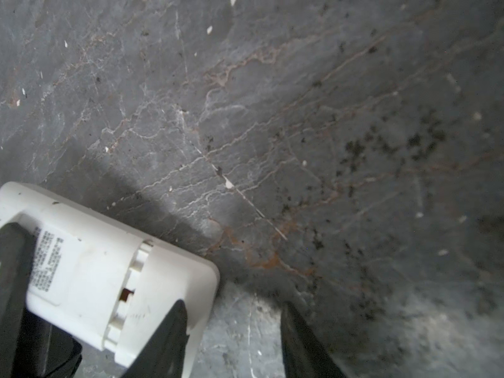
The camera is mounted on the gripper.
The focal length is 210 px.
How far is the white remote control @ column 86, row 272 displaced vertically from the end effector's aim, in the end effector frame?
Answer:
7 mm up.
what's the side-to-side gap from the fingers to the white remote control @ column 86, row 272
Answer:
72 mm to the left.
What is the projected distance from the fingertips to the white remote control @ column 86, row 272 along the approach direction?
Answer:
15 mm.
